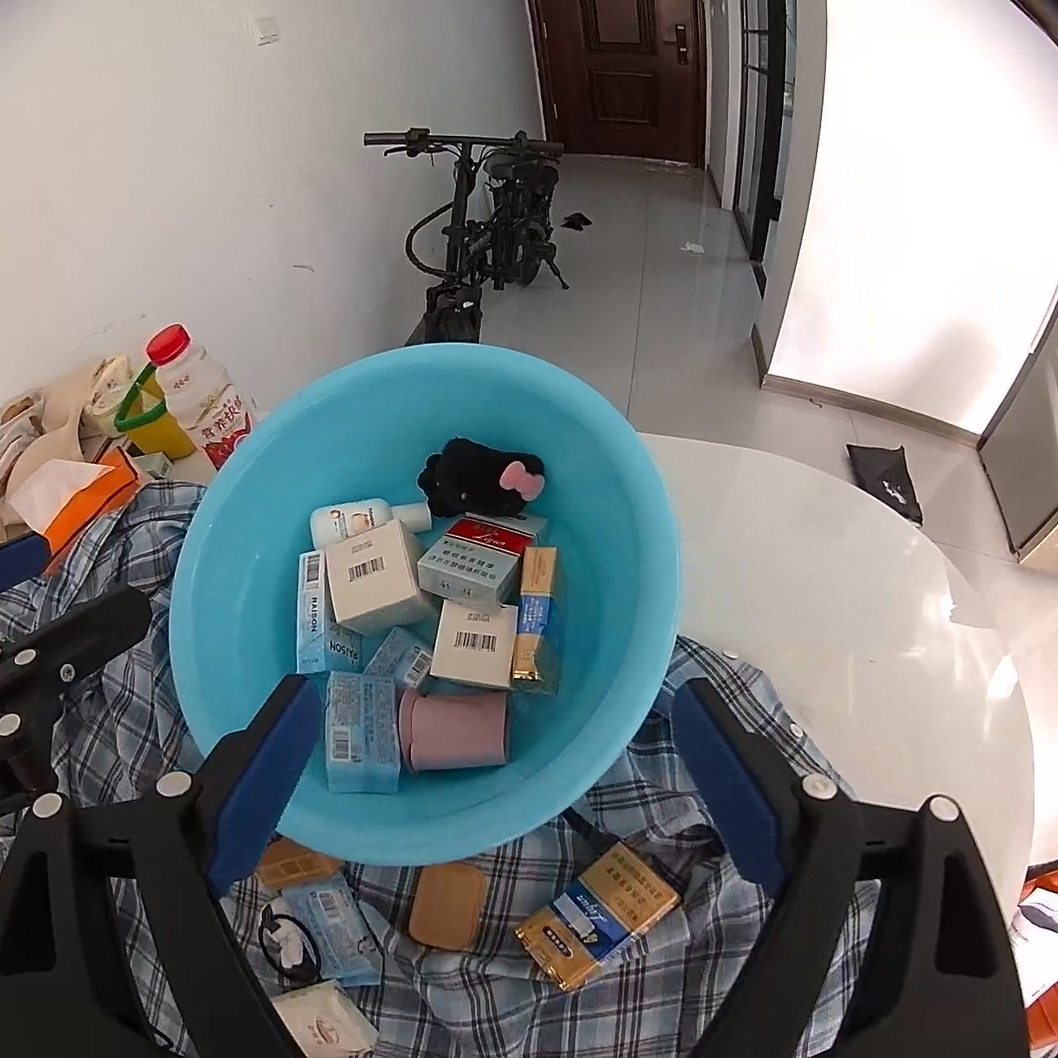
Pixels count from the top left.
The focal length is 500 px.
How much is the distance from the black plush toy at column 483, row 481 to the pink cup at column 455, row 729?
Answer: I get 0.153 metres.
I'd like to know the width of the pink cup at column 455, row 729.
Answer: Probably around 0.064 metres.
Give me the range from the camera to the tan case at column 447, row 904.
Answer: 0.247 metres.
